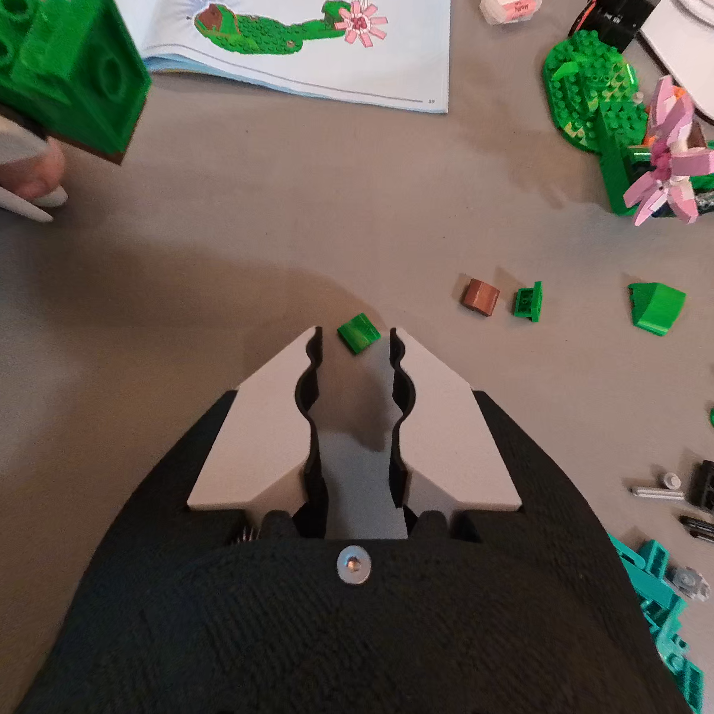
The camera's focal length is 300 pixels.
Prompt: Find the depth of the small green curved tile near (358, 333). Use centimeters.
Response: About 15.3 cm.

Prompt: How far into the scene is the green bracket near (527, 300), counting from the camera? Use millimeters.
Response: 162 mm from the camera.

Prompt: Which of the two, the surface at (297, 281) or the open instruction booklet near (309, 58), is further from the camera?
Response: Farther: the open instruction booklet near (309, 58)

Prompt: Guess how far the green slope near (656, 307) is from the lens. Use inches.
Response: 6.5 in or so.

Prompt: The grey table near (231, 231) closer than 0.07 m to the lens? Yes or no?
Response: no

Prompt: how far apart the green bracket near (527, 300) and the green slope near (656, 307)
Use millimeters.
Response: Around 72 mm, point to point.

